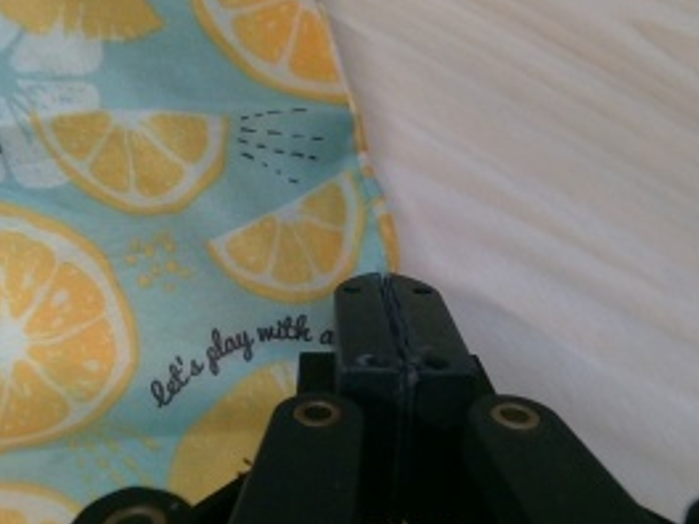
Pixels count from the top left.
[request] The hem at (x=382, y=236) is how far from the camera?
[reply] 10.6 cm
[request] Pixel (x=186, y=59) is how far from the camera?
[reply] 11.5 cm
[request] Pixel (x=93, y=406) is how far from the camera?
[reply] 9.4 cm
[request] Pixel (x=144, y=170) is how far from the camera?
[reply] 10.7 cm
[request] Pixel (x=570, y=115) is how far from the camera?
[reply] 13.4 cm
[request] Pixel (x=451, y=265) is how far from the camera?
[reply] 12.4 cm
